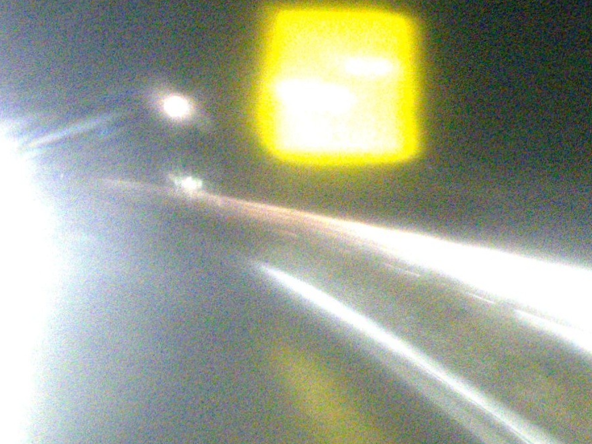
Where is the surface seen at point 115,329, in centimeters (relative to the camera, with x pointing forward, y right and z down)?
(4483, -355, 208)

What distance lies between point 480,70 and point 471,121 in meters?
0.99

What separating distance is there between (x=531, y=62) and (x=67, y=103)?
18.7m

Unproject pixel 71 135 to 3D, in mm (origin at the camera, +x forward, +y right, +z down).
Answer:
(60441, -5968, -2282)

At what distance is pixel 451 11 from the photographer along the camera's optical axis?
44.8 meters

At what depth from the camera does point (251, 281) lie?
44.9 metres

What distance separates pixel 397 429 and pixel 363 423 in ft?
2.22

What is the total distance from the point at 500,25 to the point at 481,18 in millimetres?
402

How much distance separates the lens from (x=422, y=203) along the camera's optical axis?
4494 centimetres

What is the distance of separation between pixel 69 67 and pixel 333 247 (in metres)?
17.2

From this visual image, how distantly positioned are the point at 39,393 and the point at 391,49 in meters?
30.4

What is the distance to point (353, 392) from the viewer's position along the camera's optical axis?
1771 inches

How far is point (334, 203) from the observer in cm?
4500

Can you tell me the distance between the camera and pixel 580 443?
1164 centimetres

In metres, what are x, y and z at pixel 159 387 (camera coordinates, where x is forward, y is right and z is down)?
(44.58, -2.67, 3.21)

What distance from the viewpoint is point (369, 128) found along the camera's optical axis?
45025mm

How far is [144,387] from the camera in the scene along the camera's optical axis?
146 ft

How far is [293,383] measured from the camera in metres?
44.9
